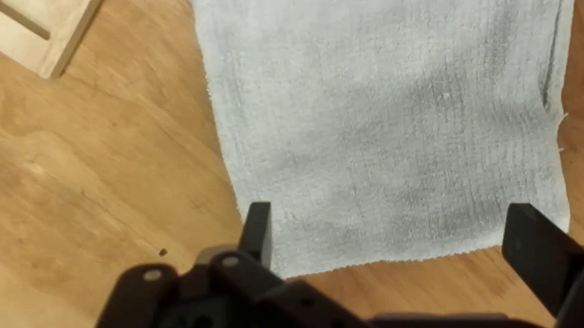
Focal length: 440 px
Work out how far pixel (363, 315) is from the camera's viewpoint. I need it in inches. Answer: 12.6
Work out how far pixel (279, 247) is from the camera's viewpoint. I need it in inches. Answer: 11.4
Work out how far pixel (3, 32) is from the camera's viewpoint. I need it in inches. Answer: 9.0
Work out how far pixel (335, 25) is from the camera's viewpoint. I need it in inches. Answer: 9.7
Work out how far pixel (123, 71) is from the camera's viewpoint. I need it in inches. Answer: 9.8
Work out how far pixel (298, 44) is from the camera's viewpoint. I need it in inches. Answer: 9.8
